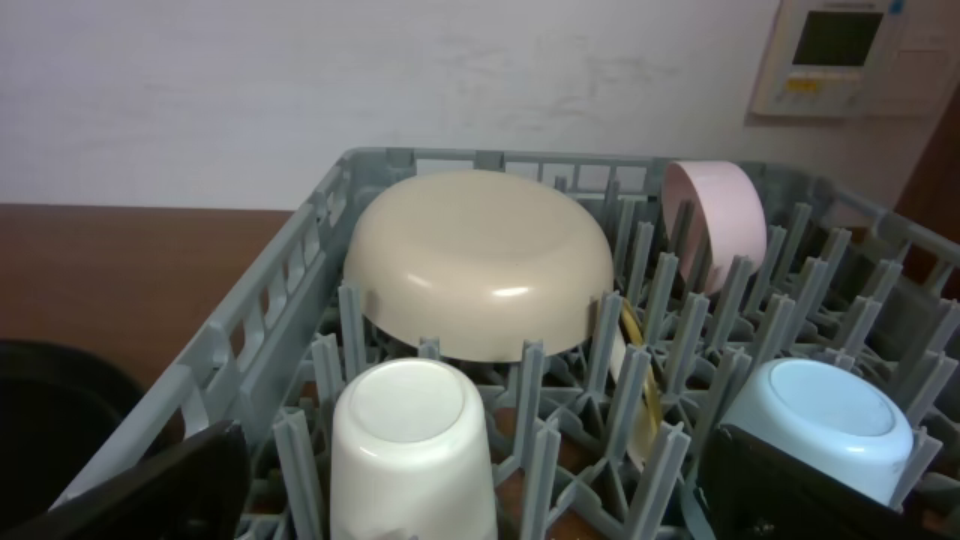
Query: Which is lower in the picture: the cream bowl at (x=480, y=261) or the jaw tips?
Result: the jaw tips
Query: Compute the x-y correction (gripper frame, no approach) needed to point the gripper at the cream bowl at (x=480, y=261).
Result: 0.2cm to the right and 4.8cm down
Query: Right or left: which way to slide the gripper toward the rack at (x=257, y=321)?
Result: left
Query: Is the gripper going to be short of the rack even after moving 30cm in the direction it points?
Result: nope
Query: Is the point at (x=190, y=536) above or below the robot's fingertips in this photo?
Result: below
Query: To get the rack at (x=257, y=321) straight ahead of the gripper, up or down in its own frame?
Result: down
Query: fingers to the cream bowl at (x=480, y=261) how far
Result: 20.5cm
